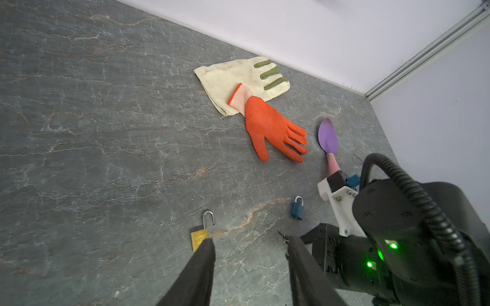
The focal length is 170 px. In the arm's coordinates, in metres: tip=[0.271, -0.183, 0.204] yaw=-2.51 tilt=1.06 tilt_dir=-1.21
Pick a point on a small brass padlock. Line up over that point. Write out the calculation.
Small brass padlock: pixel (196, 237)
Where the gripper would land: (189, 256)
Error right in the picture: about 0.006 m
Error up in the picture: about 0.022 m
Picture right, in the arm's axes = (cos(yaw), sin(yaw)) = (cos(-2.51), sin(-2.51)) = (-0.807, -0.590)
Picture up, in the arm's axes = (-sin(yaw), cos(yaw)) = (0.590, -0.807)
Move = error right * picture right + error up * picture up = 0.006 * (-0.807, -0.590) + 0.022 * (0.590, -0.807) = (0.008, -0.021) m
New position = tip + move = (0.271, -0.183) + (0.008, -0.021) = (0.279, -0.204) m
Distance to move = sqrt(0.008^2 + (-0.021)^2) = 0.022 m
Lined up before moving (within 0.02 m)? 0.022 >= 0.02, so no
